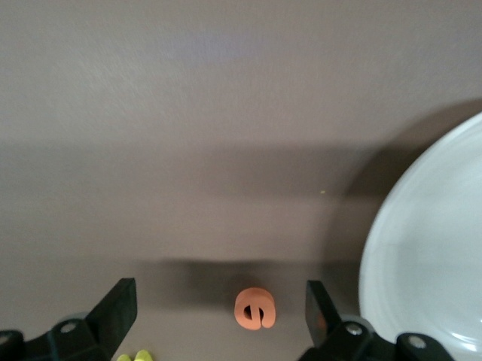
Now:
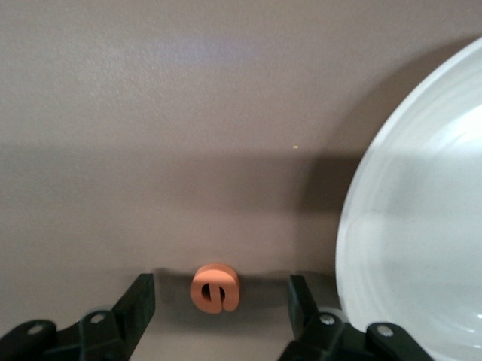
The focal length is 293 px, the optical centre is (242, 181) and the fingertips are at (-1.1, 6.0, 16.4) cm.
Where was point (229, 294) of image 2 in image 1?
[267, 314]
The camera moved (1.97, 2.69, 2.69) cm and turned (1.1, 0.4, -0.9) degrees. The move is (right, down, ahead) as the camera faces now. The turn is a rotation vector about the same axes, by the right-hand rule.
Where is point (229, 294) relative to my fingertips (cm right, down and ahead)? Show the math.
Same point in image 1: (267, 314)
Lens distortion: small
Corrected for the turn = (267, 314) rotated by (-1.1, -0.4, 0.9) degrees = (263, 321)
Shift in x = 263 - 229 = 34 px
Pixels from centre = 263 - 242 = 21 px
Depth = (focal length * move right - pixels from centre * move ahead) / shift = (293 * 1.97 - 21 * 2.69) / 34 = (577.21 - 56.49) / 34 = 520.72 / 34 = 15.3 cm
Right of the camera = (x - centre x) * depth / focal length = (229 - 242) * 15.3 / 293 = -0.7 cm
Down from the camera = (y - centre y) * depth / focal length = (294 - 181) * 15.3 / 293 = 5.9 cm
Offset = (right, down, depth) - fingertips = (-0.7, 5.9, 15.3) - (-1.1, 6.0, 16.4) = (0.4, -0.1, -1.1) cm
Between the fingers? yes
